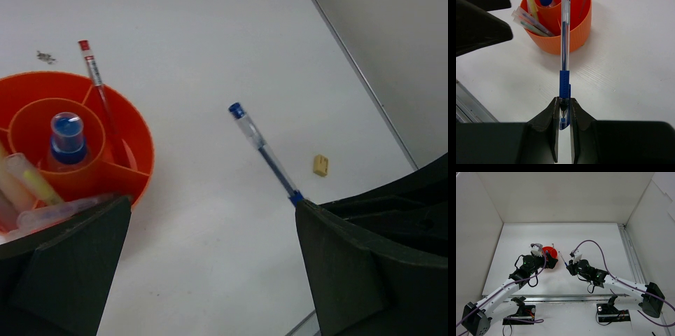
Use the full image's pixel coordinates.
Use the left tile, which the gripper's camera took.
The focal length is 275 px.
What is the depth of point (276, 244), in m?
0.38
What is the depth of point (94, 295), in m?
0.11
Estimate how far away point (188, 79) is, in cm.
41.5
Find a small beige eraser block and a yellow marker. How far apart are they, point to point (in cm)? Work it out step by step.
Small beige eraser block: pixel (320, 165), depth ≈ 45.8 cm
Yellow marker: pixel (31, 183), depth ≈ 17.9 cm
Gap across the image ≈ 29.3 cm
Depth gap = 45.8 - 17.9 = 27.9 cm
Total distance = √(gap across the image² + depth gap²) = √(29.3² + 27.9²) = 40.5 cm
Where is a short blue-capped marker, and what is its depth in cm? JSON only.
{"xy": [68, 136], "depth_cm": 16.1}
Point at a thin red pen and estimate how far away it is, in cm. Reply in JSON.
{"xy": [98, 80], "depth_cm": 24.1}
